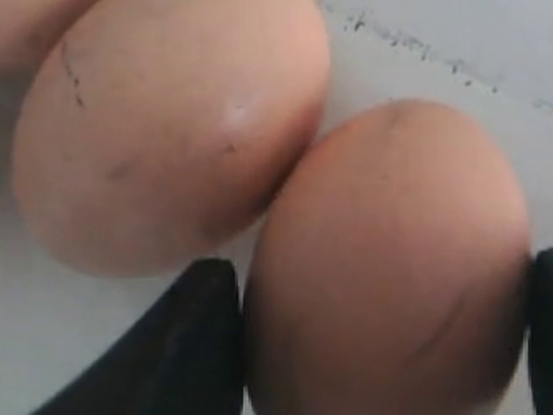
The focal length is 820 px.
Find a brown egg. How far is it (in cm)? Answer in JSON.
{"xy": [387, 287], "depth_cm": 10.1}
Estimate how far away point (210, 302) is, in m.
0.10
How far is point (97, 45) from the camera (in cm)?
12.3
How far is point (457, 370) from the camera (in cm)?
10.2
